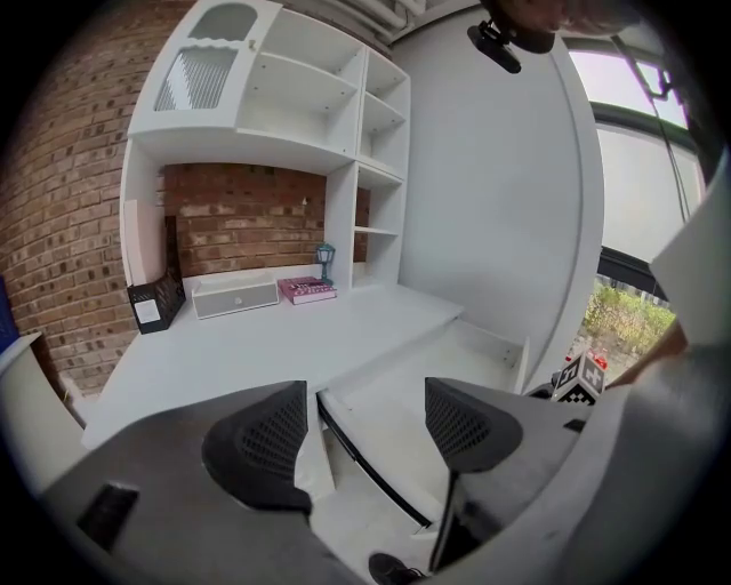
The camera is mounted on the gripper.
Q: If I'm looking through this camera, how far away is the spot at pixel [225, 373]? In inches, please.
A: About 8.9 inches from the camera.
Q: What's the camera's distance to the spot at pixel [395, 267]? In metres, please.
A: 0.847 metres, roughly.
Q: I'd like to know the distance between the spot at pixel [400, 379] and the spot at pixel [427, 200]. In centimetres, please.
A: ~85.5 centimetres
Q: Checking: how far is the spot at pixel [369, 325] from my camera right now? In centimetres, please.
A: I'd say 44.7 centimetres.
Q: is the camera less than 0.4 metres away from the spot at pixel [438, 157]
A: No.
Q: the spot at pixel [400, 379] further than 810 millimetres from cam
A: No.
